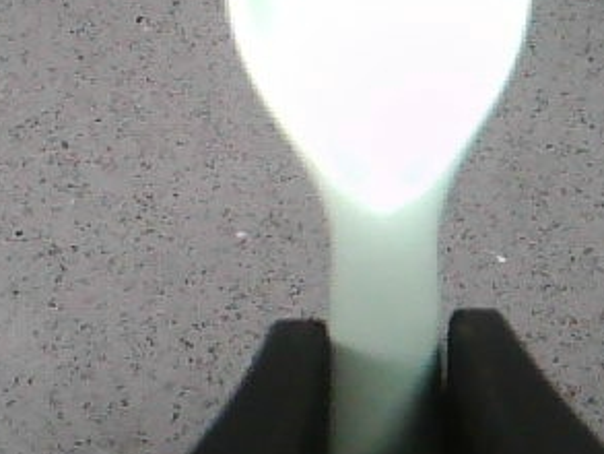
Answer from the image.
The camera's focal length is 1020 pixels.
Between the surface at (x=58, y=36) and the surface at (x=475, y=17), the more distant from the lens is the surface at (x=58, y=36).
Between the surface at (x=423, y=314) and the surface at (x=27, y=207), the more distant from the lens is the surface at (x=27, y=207).
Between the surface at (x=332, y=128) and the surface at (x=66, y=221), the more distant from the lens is the surface at (x=66, y=221).
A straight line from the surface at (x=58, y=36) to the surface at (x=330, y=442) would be 41 cm long.
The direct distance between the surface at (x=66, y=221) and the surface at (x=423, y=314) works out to 35 cm.
